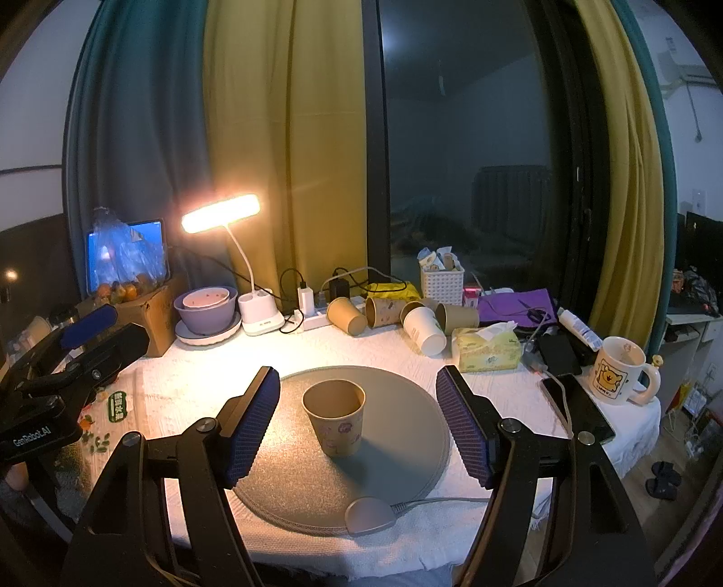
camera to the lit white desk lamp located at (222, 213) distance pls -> 0.464m
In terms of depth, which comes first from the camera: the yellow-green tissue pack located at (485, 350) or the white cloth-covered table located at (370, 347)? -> the yellow-green tissue pack
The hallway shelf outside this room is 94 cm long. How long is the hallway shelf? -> 94 cm
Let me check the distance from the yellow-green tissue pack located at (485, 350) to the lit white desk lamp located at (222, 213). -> 0.536m
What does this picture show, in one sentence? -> It shows a robot gripper's view of a cluttered, cloth-covered table by a window, with a paper cup standing on a round mat in the middle.
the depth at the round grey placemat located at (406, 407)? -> 0.393m
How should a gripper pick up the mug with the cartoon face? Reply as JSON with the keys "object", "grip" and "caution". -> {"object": "mug with a cartoon face", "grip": "hold it by the handle or close gently around the body", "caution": "keep it upright in case there is something inside, and avoid knocking it against other things"}
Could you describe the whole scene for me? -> A table covered with a white cloth stands in front of a dark window with yellow and teal curtains. A paper cup sits on a round grey mat between two dark gripper fingers, and behind it are more paper cups, tissues, a lit lamp and some cables. A mug with a cartoon face and a dark phone-like slab are on the right.
